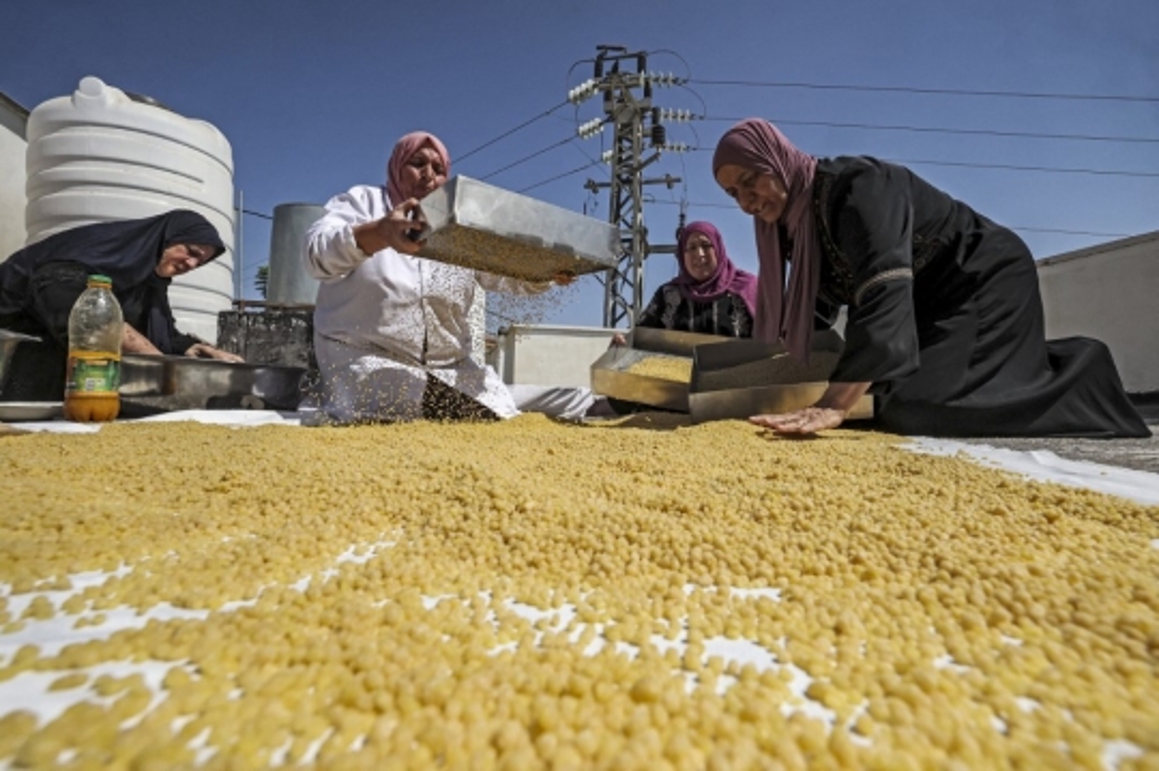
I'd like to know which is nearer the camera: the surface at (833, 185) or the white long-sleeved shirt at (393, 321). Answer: surface at (833, 185)
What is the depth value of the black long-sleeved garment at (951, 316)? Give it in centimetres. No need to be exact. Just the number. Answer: 188
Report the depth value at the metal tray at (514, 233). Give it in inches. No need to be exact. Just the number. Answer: 64
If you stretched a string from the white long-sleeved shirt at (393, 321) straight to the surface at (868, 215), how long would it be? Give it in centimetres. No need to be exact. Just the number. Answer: 127
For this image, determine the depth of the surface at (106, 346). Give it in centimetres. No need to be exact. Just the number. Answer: 199
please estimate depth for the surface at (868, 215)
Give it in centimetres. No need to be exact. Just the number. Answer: 168
